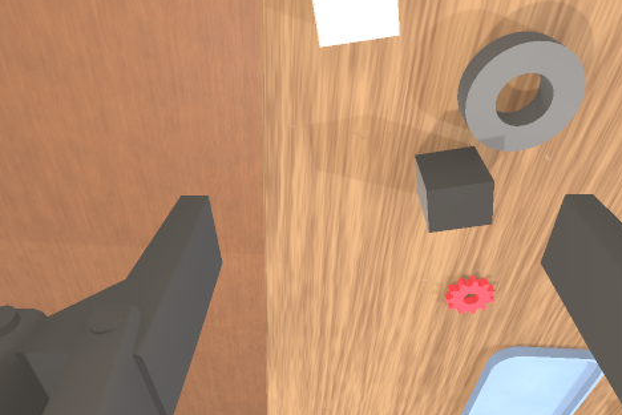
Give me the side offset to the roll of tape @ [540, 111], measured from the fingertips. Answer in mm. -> About 110 millimetres right.
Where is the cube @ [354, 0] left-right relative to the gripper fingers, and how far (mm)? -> Around 2 millimetres left.
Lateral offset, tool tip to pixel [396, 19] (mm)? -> Estimate: 18 millimetres right.
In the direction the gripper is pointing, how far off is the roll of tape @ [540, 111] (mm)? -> 166 millimetres in the pointing direction.
